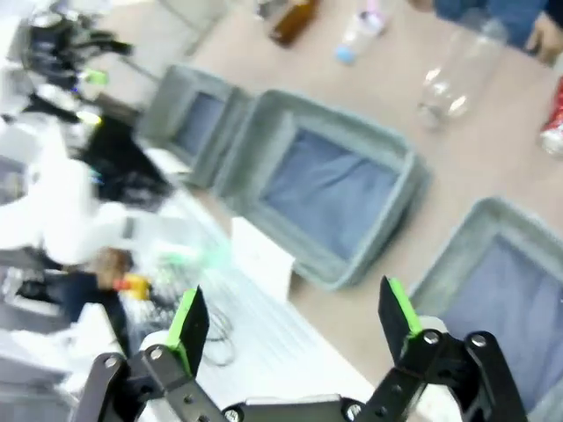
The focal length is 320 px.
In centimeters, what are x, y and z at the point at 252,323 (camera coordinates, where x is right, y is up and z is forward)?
(-7.0, -24.9, 71.8)

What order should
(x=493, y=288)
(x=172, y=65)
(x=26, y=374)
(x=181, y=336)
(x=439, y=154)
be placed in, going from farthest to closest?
(x=26, y=374) → (x=172, y=65) → (x=439, y=154) → (x=493, y=288) → (x=181, y=336)

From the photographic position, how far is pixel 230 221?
0.636 metres

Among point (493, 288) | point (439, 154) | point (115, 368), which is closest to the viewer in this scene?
point (115, 368)

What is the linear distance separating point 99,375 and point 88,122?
175.8 centimetres

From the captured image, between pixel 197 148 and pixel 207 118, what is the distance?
78 millimetres

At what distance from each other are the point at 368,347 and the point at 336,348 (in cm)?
5.1

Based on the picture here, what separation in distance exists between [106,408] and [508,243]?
0.446 meters

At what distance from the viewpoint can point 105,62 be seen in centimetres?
145.1

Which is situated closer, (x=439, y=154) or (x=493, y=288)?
(x=493, y=288)

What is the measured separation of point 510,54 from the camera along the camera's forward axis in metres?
0.389

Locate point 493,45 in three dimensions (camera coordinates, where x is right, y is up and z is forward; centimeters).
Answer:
(36.9, 30.0, 41.0)

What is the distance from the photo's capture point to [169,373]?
84 mm

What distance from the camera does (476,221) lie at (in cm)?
34.6

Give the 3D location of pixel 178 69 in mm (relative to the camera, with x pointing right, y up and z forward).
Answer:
(-258, 369, 708)

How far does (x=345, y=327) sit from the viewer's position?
0.457 metres

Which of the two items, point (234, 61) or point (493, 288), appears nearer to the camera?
point (493, 288)

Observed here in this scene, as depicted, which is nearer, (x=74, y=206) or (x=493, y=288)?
(x=493, y=288)

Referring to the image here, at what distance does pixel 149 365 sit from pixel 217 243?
745 millimetres

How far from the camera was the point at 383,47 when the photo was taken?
52.8 centimetres

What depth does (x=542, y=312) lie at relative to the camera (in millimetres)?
297

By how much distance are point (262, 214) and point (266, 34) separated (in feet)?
1.572

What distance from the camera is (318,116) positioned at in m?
0.509
